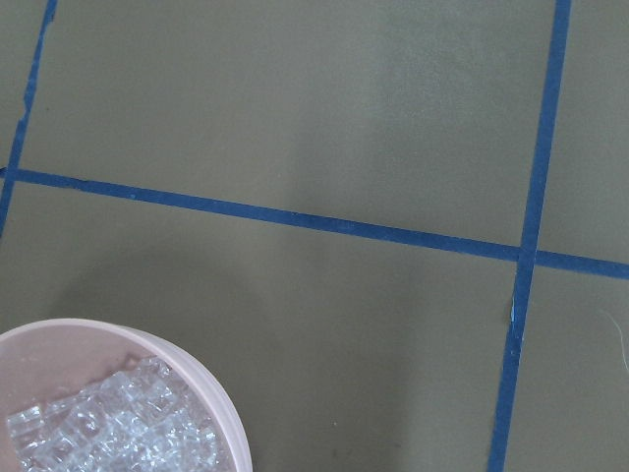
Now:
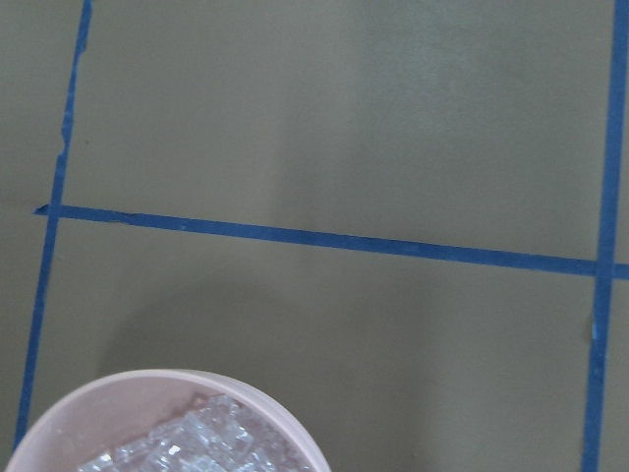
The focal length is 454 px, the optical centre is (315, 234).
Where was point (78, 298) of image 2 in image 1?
[27, 259]
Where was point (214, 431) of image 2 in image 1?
[141, 389]
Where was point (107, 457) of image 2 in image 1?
[37, 409]
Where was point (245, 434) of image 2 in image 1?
[169, 393]
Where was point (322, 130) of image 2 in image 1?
[272, 109]
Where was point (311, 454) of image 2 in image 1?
[216, 405]
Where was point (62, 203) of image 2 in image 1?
[19, 166]
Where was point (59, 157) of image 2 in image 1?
[19, 123]
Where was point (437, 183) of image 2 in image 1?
[376, 165]
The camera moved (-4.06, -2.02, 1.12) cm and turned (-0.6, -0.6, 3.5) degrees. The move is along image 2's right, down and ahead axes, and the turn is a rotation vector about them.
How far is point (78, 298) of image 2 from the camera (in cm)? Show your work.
In image 1: (27, 259)
Lens distortion: small
With the camera's turn undone = (27, 259) rotated by (0.6, 0.6, -3.5) degrees = (36, 271)
Disparity in x = 36 - 78 = -42 px
Pixels from centre = 36 - 315 = -279 px
Depth = (focal length · move right - pixels from centre · move ahead) / disparity = (454 · (-4.06) - (-279) · 1.12) / (-42) = (-1843.24 - (-312.48)) / (-42) = -1530.76 / (-42) = 36.4 cm
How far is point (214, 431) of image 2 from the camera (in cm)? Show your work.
In image 1: (141, 389)
Lens distortion: small
With the camera's turn undone = (141, 389) rotated by (0.6, 0.6, -3.5) degrees = (157, 393)
Disparity in x = 157 - 214 = -57 px
Pixels from centre = 157 - 315 = -158 px
Depth = (focal length · move right - pixels from centre · move ahead) / disparity = (454 · (-4.06) - (-158) · 1.12) / (-57) = (-1843.24 - (-176.96)) / (-57) = -1666.28 / (-57) = 29.2 cm
